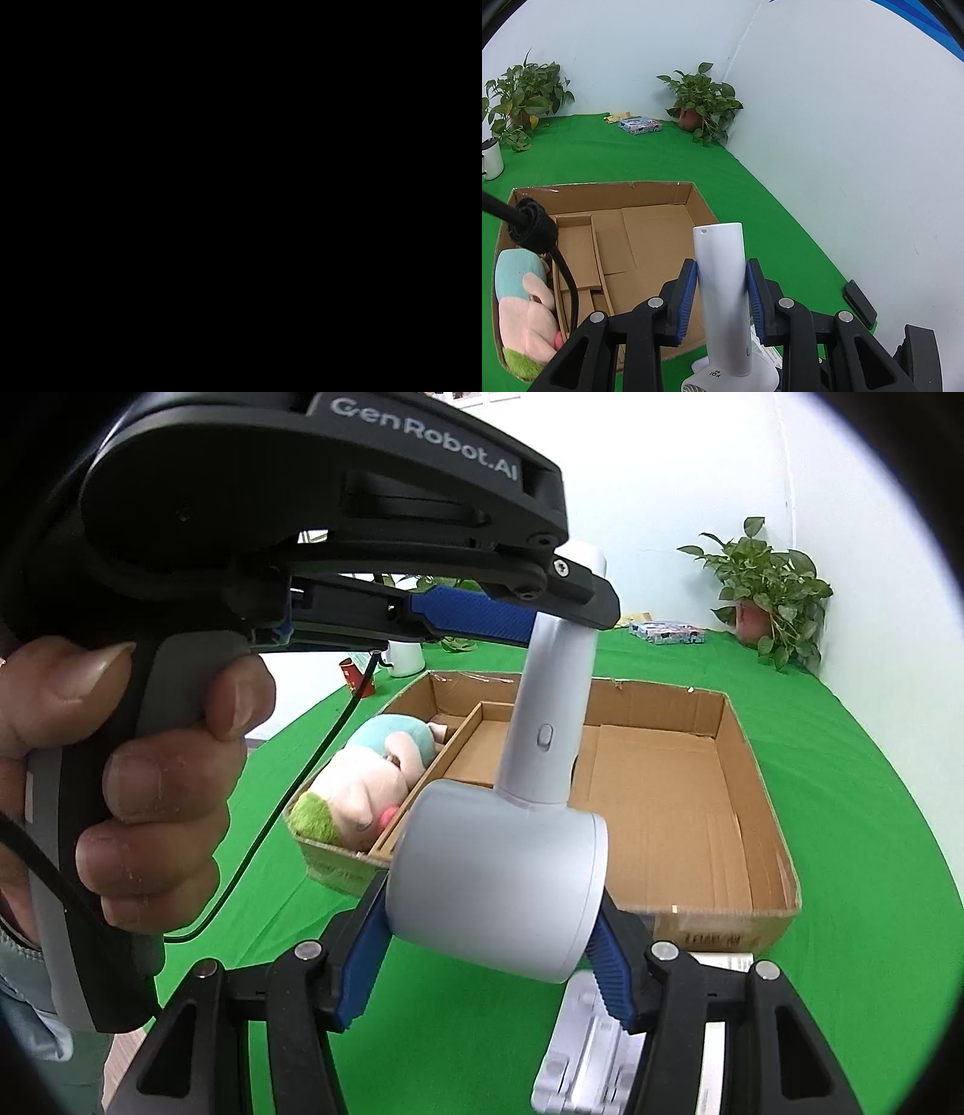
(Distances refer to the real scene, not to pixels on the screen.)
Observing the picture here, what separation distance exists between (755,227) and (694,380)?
50.0cm

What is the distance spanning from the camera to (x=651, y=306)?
0.229 feet

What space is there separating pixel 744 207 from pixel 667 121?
2.490ft

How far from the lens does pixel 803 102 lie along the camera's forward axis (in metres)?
0.68

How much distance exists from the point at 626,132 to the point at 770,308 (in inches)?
35.09

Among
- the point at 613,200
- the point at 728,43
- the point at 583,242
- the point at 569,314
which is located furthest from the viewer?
the point at 728,43

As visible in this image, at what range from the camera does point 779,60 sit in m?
0.74

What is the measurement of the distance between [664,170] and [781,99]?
1.836 feet

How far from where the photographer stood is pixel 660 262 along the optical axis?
1.179 ft

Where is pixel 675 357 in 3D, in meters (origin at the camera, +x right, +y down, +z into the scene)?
(-0.074, 0.245, 0.226)

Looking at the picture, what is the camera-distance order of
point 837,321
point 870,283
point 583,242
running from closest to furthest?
point 837,321, point 583,242, point 870,283

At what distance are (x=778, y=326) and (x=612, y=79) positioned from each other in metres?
1.14

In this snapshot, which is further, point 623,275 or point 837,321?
point 623,275

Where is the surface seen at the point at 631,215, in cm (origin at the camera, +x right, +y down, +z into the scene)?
(-20.7, 4.1, 42.1)

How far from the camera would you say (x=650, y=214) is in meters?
0.45

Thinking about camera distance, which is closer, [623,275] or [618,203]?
[623,275]

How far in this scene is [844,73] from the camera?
20.39 inches

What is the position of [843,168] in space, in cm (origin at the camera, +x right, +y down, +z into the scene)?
(39.6, -9.8, 57.3)

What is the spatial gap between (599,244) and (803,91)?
82.3 centimetres

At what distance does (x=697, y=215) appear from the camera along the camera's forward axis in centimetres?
46.9

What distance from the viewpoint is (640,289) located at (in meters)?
0.30

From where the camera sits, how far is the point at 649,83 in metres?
0.91

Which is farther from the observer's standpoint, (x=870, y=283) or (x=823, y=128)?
(x=823, y=128)
